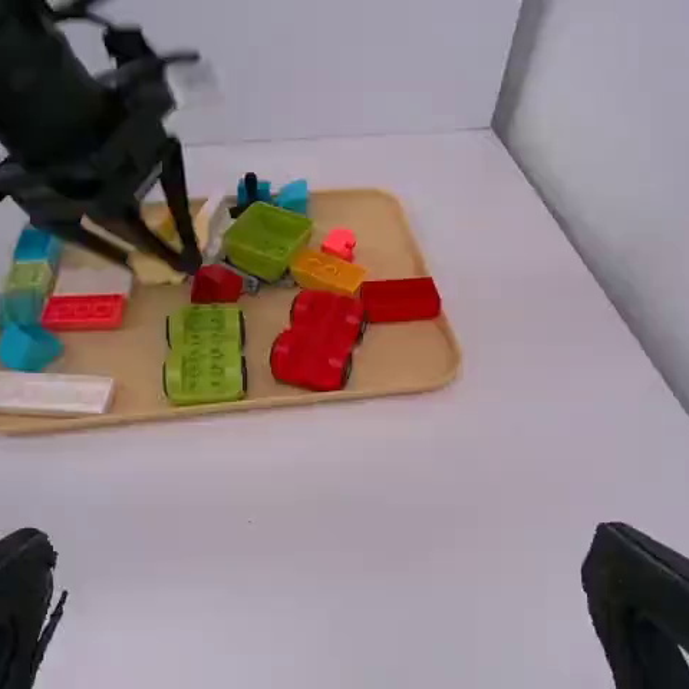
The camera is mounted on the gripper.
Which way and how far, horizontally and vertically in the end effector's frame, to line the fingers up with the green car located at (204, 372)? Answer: The sideways and vertical offset from the gripper's axis to the green car located at (204, 372) is 88 mm left and 127 mm down.
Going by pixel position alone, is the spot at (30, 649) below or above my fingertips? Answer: The spot at (30, 649) appears below the fingertips in the camera image.
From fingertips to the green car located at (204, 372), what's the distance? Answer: That's about 341 mm.
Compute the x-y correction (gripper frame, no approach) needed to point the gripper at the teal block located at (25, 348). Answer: Move the gripper 227 mm left and 112 mm down.
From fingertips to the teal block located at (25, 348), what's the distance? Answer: That's about 405 mm.
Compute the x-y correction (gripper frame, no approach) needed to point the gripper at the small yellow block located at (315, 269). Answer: Move 6 mm left and 80 mm down.
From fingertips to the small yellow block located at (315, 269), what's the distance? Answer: That's about 418 mm.
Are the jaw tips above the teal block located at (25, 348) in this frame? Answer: No.
